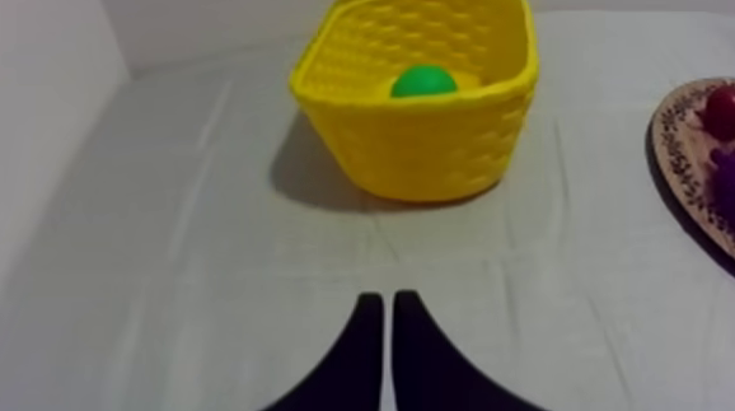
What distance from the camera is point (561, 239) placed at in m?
0.361

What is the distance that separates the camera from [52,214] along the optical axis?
495 millimetres

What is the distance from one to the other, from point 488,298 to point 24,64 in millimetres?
575

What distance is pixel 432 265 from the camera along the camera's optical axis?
1.198 ft

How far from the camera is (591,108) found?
0.472m

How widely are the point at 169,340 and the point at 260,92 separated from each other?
0.344 meters

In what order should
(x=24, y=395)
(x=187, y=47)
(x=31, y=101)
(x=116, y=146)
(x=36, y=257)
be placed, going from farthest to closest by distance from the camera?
(x=187, y=47) → (x=116, y=146) → (x=31, y=101) → (x=36, y=257) → (x=24, y=395)

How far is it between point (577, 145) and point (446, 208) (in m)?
0.150

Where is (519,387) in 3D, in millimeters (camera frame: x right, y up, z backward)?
(94, -114, -282)

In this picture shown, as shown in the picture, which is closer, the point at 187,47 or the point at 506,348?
the point at 506,348

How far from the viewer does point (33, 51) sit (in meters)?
0.491

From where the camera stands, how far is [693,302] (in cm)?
29.6

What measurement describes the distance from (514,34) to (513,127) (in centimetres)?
12.6

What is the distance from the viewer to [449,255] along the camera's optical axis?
14.51 inches

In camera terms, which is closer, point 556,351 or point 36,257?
point 556,351

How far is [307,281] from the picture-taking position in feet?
1.217

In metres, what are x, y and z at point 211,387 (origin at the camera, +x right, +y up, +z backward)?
(-0.109, -0.127, -0.315)
